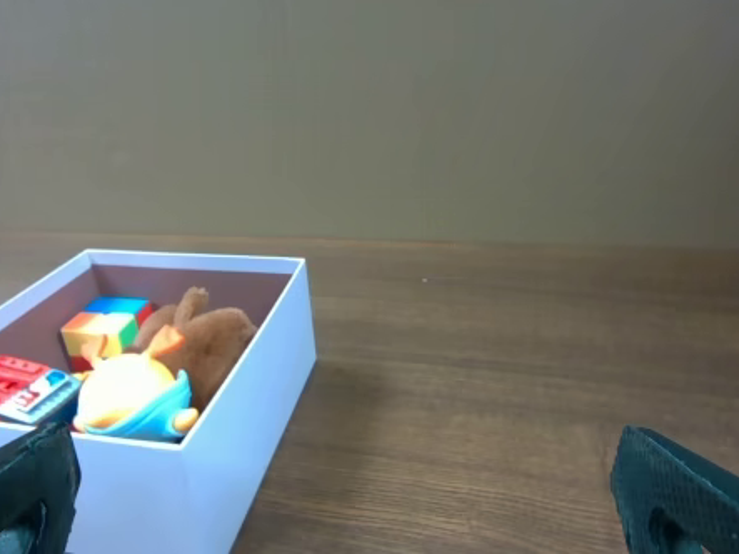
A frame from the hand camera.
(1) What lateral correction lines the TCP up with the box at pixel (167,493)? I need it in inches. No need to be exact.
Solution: left 3 inches
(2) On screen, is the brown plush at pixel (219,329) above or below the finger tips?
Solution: above
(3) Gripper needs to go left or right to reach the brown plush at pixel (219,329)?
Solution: left
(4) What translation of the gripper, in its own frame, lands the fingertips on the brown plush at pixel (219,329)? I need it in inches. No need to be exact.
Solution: left 3 inches, down 4 inches, forward 8 inches
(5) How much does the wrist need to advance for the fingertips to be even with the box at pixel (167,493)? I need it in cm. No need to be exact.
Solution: around 10 centimeters
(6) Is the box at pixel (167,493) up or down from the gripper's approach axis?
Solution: down
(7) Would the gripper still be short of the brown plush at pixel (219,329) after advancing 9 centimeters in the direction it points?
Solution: yes
